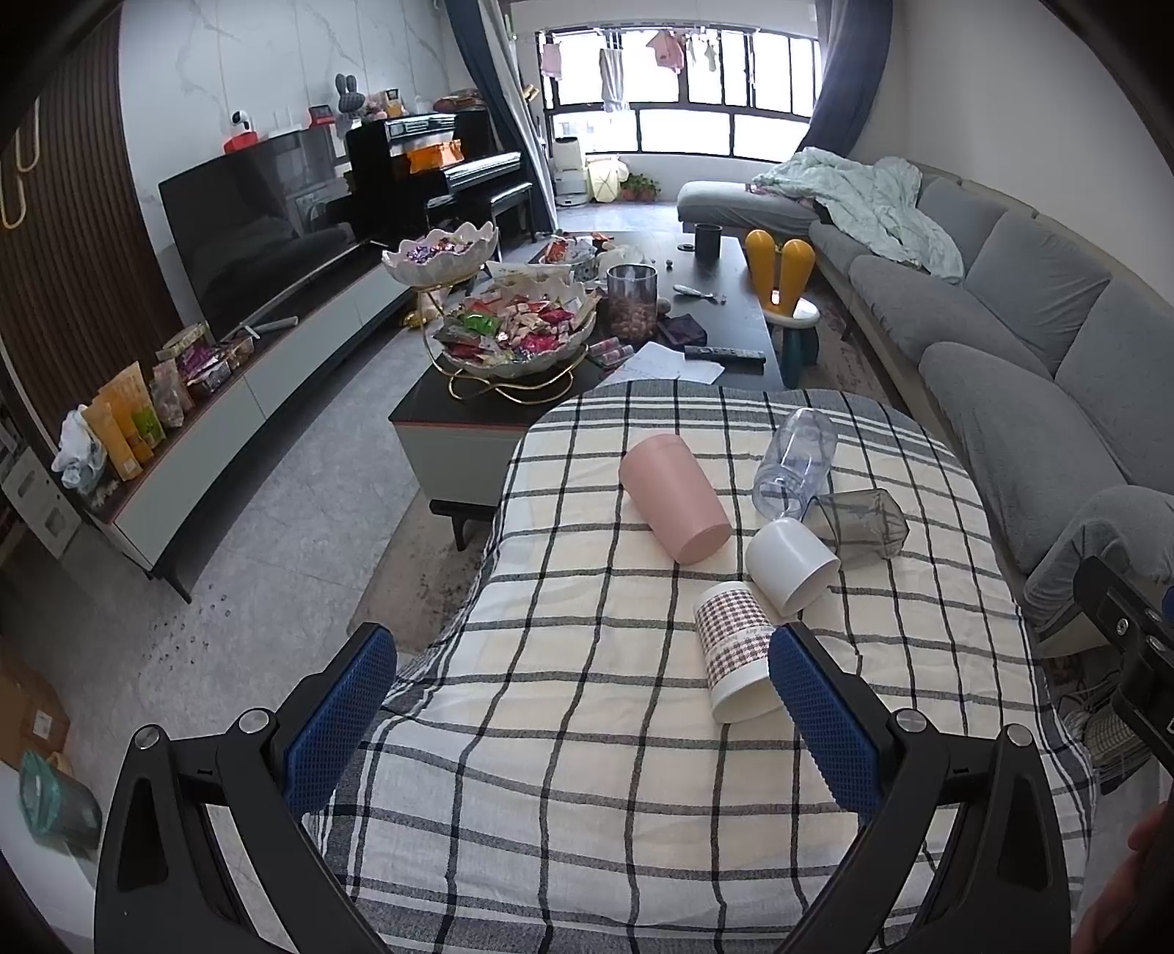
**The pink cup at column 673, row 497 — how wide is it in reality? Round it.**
about 7 cm

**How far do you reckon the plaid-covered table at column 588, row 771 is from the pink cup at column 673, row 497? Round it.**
about 24 cm

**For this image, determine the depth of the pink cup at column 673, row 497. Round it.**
about 39 cm

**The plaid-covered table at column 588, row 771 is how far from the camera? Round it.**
about 28 cm

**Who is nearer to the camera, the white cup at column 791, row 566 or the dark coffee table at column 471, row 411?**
the white cup

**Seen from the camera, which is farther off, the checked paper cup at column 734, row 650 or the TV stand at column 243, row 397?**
the TV stand

